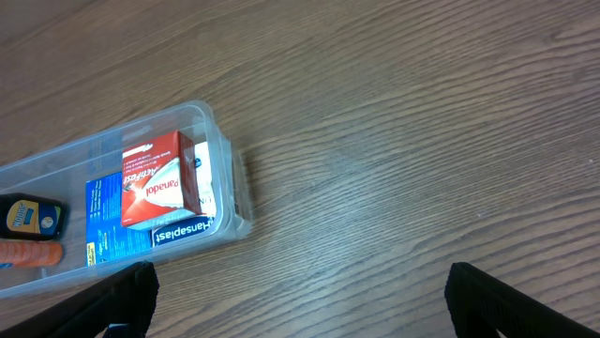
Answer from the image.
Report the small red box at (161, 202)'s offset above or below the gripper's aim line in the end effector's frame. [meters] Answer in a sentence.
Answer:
For the arm to point straight at the small red box at (161, 202), its up/down shift in the tool frame is 0.082 m down.
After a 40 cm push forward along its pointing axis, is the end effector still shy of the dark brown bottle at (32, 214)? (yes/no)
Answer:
No.
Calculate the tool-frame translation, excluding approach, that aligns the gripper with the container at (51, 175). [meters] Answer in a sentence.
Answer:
Aligning the claw with the container at (51, 175) in the end effector's frame takes 0.285 m to the left and 0.080 m down.
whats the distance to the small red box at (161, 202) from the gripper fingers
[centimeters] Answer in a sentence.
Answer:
From the end effector fingertips to the small red box at (161, 202) it is 24.0 cm.
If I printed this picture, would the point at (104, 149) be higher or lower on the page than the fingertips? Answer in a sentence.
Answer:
The point at (104, 149) is higher in the picture.
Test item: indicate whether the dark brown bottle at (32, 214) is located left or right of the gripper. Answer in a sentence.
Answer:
The lateral correction needed for the dark brown bottle at (32, 214) is to the left.
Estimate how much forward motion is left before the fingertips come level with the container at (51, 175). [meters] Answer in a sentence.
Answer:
Along where the gripper points, the separation between its tips and the container at (51, 175) is 0.238 m.
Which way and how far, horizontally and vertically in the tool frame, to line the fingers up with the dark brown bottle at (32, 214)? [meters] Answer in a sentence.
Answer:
To center the dark brown bottle at (32, 214) on the tool axis, the gripper moves 0.319 m to the left and 0.130 m down.
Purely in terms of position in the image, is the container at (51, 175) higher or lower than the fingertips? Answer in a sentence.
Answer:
In the image, the container at (51, 175) appears higher than the fingertips.
